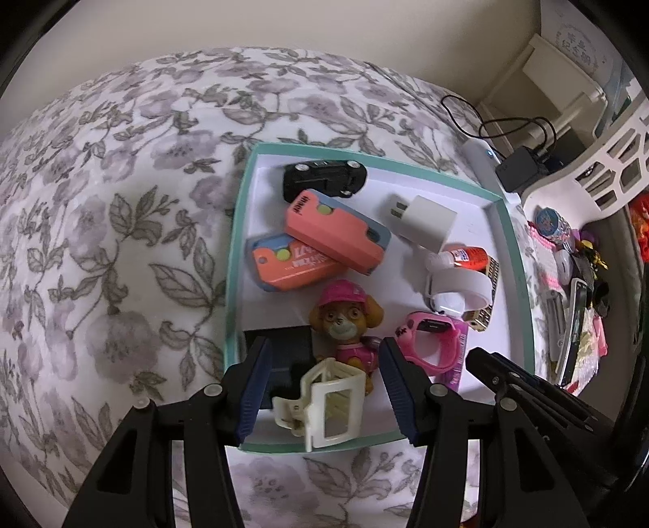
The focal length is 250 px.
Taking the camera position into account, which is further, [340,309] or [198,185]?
[198,185]

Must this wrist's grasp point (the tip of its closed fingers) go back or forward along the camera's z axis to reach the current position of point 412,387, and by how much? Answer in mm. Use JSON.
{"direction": "back", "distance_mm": 50}

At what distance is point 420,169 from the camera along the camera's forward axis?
0.22m

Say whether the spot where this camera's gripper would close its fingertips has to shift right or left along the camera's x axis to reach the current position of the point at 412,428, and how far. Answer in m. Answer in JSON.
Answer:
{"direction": "right", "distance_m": 0.029}

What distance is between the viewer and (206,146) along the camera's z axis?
0.21 metres

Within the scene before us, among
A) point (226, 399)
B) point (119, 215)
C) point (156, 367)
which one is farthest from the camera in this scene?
point (119, 215)

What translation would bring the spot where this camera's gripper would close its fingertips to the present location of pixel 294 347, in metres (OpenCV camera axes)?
(-0.017, 0.006, 0.014)

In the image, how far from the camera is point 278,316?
177 millimetres

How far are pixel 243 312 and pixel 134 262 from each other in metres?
0.11

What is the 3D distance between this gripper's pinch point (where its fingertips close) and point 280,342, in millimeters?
28

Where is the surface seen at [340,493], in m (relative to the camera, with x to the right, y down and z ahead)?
(0.014, 0.172, 0.145)

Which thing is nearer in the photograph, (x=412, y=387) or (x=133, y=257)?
(x=412, y=387)

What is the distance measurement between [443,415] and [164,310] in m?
0.19

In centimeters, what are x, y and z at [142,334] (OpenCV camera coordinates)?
(-13.9, 4.3, 15.0)

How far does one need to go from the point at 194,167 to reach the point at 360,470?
302 mm

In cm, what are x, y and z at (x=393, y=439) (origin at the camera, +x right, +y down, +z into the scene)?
(4.8, 11.0, 14.1)

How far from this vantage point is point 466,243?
0.783 feet

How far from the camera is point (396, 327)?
194 millimetres

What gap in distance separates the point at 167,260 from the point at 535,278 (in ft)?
1.45

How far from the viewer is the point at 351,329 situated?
151 mm

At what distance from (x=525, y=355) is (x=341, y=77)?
44.7cm

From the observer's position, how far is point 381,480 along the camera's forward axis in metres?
0.15

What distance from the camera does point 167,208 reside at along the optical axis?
0.18 m

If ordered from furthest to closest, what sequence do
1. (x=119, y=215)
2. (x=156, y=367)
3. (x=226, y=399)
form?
(x=119, y=215) → (x=156, y=367) → (x=226, y=399)

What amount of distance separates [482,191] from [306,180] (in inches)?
8.29

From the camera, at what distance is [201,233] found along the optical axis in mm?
183
